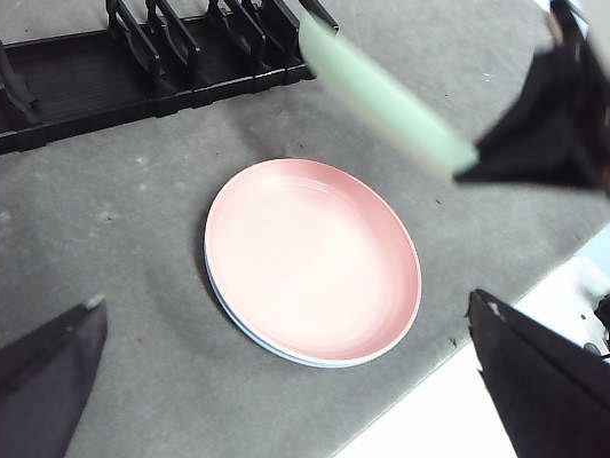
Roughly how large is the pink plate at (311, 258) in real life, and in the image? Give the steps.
True size ≈ 20.5 cm
Edge pixels: (215, 198), (408, 327)
Size in the image = √((408 − 215)² + (327 − 198)²) = 232 px
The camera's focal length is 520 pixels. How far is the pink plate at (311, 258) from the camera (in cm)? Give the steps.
Distance from the camera = focal length × true size / size in the image = 520 × 20.5 / 232 = 45.9 cm
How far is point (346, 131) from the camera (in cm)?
60.2
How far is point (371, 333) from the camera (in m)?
0.454
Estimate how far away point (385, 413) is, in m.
0.426
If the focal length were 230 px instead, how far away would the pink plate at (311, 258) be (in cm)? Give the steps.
Distance from the camera = focal length × true size / size in the image = 230 × 20.5 / 232 = 20.3 cm
